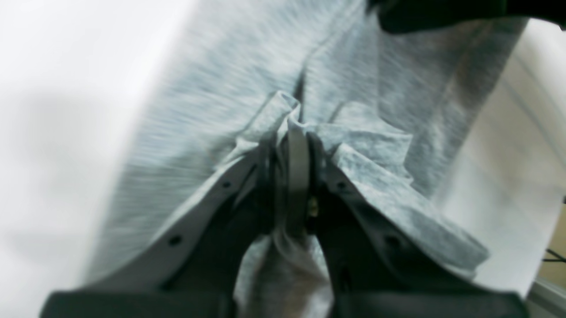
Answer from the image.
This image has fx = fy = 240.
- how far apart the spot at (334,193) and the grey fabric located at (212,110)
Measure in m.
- 0.079 m
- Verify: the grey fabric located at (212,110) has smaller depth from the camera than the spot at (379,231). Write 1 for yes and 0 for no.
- 0
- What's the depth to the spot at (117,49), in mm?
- 107 mm
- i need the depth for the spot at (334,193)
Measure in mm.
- 78 mm
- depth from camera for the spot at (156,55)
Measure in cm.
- 11.2 cm
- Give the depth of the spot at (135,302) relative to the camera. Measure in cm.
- 4.0 cm
